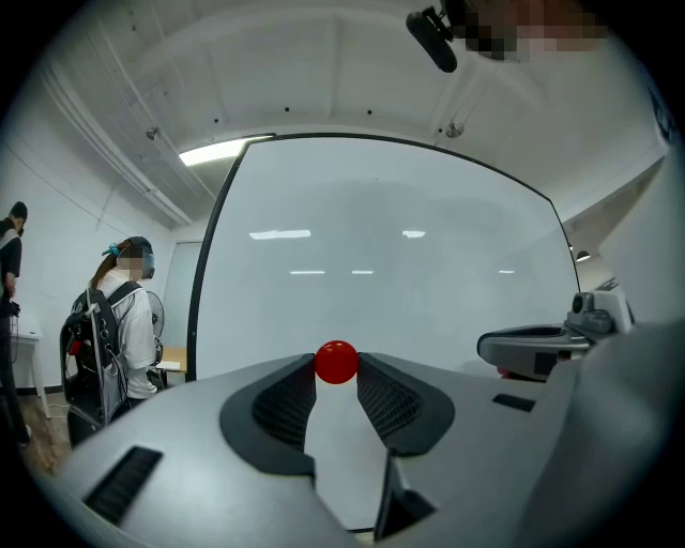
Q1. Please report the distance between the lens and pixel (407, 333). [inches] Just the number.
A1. 7.9

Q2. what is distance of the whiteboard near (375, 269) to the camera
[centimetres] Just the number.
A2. 22.3

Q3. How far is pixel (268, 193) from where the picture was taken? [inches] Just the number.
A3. 10.0

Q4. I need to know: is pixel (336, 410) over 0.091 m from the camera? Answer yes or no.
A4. yes

